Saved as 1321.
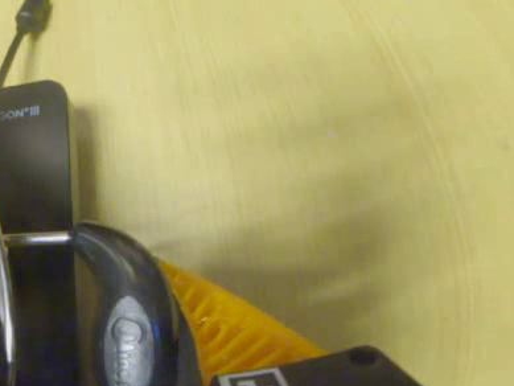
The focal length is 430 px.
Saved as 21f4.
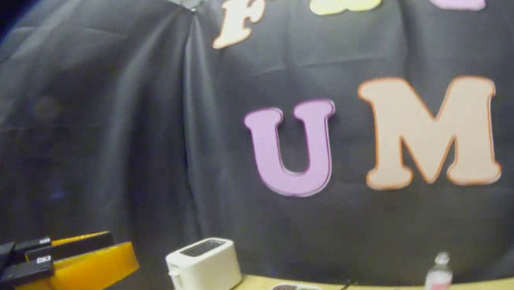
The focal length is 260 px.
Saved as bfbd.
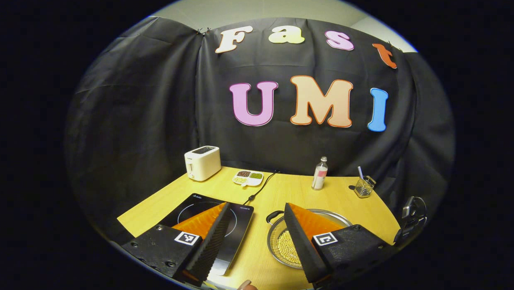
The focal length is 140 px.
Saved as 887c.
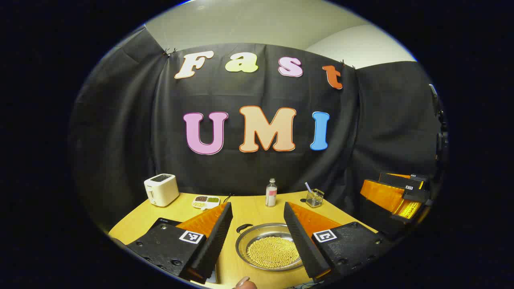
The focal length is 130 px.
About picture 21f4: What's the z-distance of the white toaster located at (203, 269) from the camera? 584 mm
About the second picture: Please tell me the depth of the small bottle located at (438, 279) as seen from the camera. 343 mm
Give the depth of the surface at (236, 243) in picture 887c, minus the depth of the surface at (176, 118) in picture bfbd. -463 mm
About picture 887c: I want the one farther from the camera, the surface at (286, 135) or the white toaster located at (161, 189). The surface at (286, 135)
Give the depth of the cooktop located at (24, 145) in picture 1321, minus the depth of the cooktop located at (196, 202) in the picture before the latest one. -217 mm
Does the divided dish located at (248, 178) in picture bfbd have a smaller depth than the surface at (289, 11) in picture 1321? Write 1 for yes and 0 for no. 0
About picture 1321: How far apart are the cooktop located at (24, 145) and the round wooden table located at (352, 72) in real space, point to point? 211 mm
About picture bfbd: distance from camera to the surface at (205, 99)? 824 mm
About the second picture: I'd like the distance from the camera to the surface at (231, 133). 853 mm
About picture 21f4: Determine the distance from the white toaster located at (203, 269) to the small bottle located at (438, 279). 581 mm
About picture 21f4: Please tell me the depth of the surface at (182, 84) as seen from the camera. 1002 mm
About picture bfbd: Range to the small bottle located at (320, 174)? 576 mm
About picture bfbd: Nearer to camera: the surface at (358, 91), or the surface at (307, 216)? The surface at (307, 216)
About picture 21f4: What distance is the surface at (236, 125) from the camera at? 843 mm
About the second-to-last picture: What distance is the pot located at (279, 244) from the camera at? 259 mm
